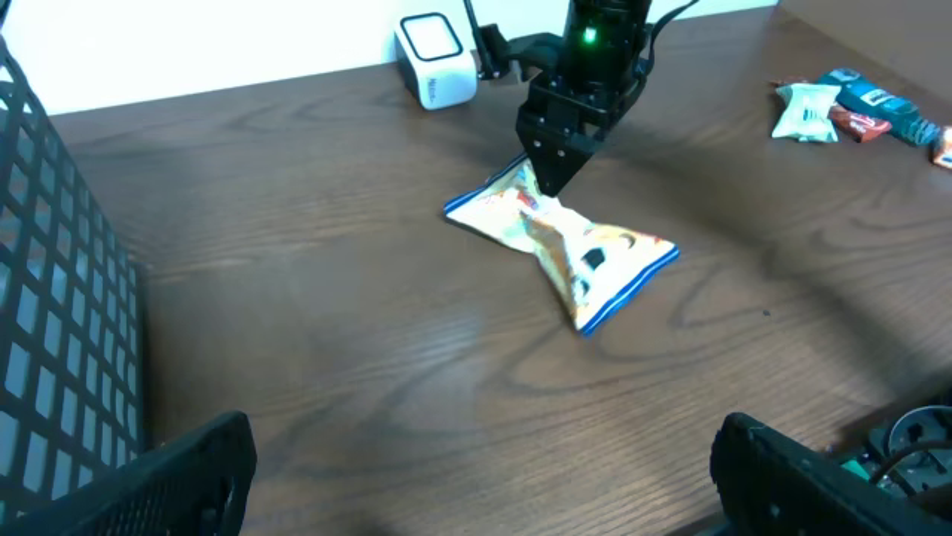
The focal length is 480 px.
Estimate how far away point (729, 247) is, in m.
0.553
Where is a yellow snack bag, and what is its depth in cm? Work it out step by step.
Pixel: (600, 259)
Opposite edges: (497, 176), (633, 293)
Size in pixels = √((633 - 497)² + (293 - 176)²) = 179 px
True size ≈ 20.5 cm
Depth = focal length · true size / size in pixels = 480 · 20.5 / 179 = 55.0 cm
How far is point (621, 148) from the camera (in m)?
0.658
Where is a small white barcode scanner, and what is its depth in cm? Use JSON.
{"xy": [435, 61], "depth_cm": 64.8}
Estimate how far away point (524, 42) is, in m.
0.400
